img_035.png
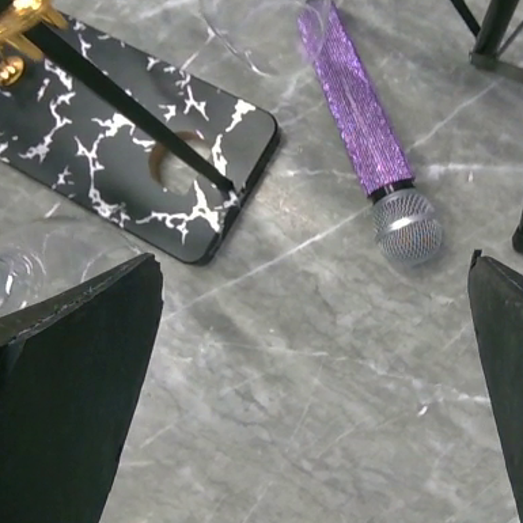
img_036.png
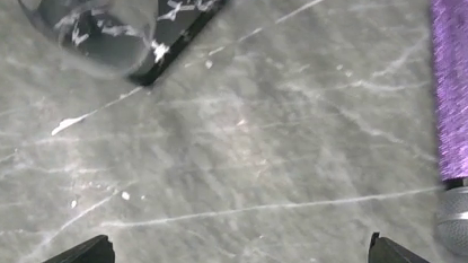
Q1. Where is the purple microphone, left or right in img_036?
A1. right

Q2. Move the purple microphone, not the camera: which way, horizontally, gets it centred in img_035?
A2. left

